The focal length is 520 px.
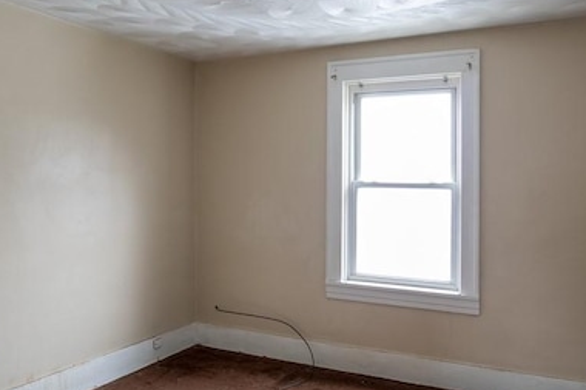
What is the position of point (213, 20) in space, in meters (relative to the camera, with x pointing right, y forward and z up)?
(-0.46, 3.04, 1.01)

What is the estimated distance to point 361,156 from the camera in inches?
143

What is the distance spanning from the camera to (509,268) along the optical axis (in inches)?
122

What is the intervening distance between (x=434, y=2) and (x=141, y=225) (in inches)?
93.1

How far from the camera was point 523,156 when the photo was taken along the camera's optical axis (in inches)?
120

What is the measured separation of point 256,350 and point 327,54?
2.20 m

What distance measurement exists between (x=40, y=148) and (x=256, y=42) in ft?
4.92

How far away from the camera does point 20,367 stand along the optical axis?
112 inches

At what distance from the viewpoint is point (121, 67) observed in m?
3.47

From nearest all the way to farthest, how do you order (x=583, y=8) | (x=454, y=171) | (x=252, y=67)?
(x=583, y=8)
(x=454, y=171)
(x=252, y=67)

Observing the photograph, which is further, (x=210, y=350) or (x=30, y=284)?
(x=210, y=350)

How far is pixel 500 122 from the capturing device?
3111 millimetres

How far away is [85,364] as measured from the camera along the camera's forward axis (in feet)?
10.6

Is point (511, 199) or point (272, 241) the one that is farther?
point (272, 241)

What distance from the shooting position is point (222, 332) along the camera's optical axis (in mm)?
4037

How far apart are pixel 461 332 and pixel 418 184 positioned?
0.96 meters

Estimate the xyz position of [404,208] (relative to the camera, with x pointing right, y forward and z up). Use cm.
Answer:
(75, 348, -9)

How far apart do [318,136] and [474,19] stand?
49.0 inches

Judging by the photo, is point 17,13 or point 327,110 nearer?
point 17,13

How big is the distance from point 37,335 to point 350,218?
2050 mm

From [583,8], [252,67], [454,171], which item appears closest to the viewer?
[583,8]

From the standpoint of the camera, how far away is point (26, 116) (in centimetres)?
288

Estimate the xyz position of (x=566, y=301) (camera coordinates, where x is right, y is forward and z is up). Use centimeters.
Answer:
(156, 296, -61)
